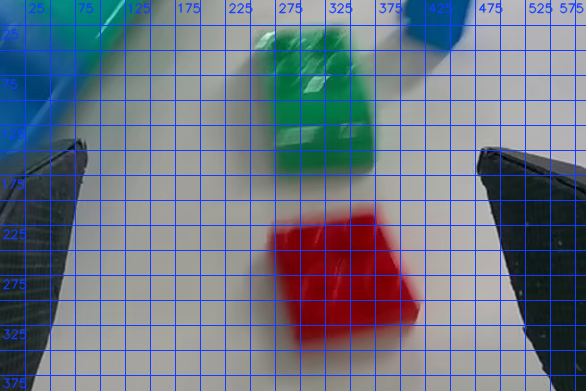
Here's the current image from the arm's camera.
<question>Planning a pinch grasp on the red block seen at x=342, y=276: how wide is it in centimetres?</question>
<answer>Roughly 3.1 cm</answer>
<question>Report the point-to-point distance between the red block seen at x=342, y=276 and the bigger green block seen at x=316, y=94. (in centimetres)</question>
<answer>Roughly 6.4 cm</answer>
